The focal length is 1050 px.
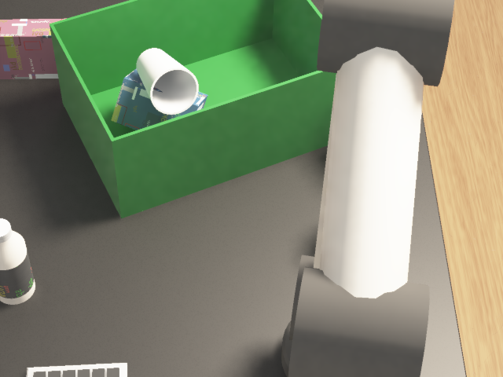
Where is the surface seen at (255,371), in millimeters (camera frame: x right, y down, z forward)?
(5, 243, 1396)

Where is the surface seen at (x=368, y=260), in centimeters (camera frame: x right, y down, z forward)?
(10.6, 6.5, 95.1)

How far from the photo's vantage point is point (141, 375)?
4.560ft

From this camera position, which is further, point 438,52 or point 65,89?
point 65,89

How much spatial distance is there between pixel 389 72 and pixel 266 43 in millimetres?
852

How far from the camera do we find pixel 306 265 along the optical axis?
1.282 m

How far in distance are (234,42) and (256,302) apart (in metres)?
0.509

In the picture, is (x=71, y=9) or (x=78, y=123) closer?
(x=78, y=123)

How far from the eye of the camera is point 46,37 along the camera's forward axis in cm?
166.6

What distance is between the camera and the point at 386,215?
0.955m

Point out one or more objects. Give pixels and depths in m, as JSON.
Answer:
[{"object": "cup", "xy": [170, 84], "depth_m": 1.578}]

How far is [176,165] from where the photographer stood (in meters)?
1.522

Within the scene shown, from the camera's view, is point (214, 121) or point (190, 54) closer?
point (214, 121)

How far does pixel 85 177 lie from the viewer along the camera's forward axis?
5.263 ft

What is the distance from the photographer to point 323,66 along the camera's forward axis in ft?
3.268

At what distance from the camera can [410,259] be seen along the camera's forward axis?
1.518 m

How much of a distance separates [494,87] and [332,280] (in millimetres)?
2183

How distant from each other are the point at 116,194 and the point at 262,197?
220 mm
